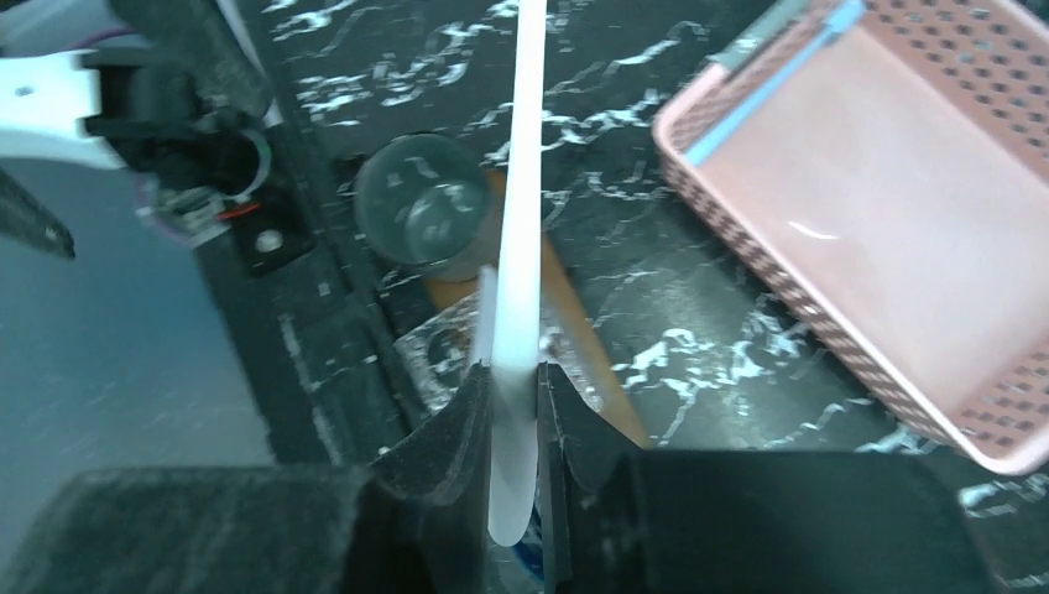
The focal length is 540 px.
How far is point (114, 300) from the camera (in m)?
0.509
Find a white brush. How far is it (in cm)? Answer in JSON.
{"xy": [515, 345], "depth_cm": 14.0}
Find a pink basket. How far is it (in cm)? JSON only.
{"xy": [869, 188], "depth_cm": 40.1}
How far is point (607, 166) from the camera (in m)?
0.440
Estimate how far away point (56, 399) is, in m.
0.508
